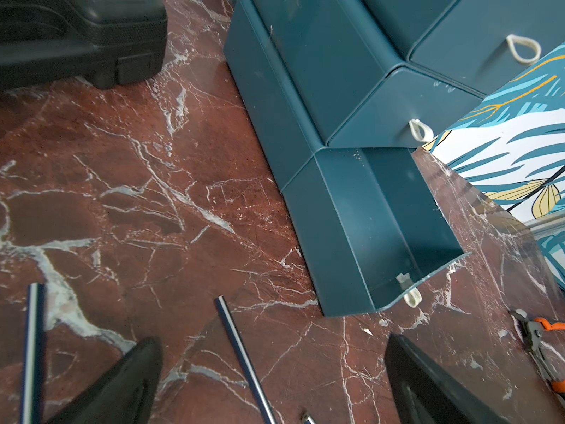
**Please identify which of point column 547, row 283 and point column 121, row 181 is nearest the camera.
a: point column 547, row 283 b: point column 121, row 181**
b

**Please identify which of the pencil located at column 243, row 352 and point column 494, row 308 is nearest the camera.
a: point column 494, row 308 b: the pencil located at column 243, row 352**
b

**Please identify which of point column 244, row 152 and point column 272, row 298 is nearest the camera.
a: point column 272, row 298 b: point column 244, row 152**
a

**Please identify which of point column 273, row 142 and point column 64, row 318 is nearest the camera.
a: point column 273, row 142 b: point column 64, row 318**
b

